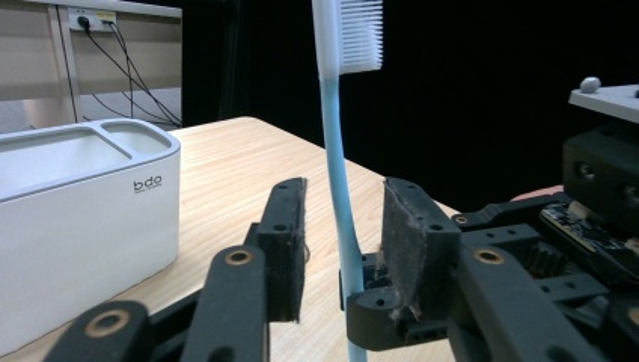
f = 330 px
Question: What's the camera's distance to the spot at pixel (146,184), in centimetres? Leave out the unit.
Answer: 22.4

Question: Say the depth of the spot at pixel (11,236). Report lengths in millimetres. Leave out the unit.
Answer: 171

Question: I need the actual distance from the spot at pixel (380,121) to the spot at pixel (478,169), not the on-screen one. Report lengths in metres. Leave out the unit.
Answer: 0.349

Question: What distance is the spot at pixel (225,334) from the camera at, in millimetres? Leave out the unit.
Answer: 51

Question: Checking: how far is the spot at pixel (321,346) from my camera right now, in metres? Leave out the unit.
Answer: 0.250

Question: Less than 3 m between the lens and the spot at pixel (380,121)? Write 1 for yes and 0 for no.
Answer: 1

